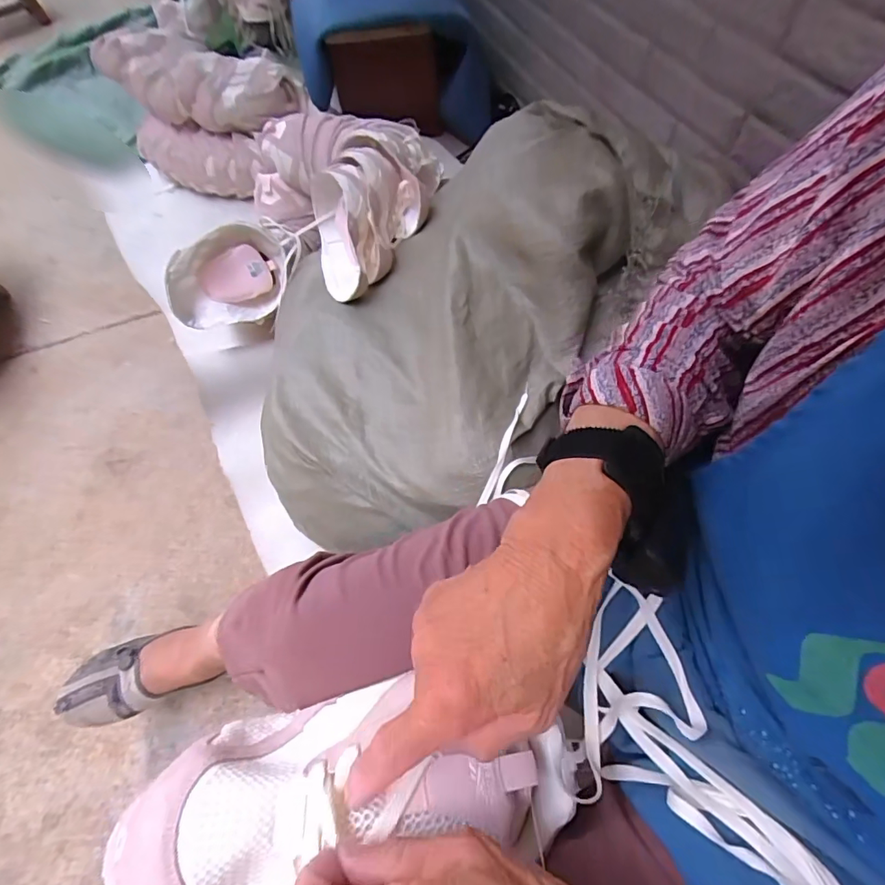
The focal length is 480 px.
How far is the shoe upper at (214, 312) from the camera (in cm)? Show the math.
Edge pixels: (165, 276), (286, 276)
True size ≈ 21.1 cm
Size in pixels = 286 - 165 = 121 px
Depth = focal length · true size / size in pixels = 480 · 21.1 / 121 = 83.7 cm
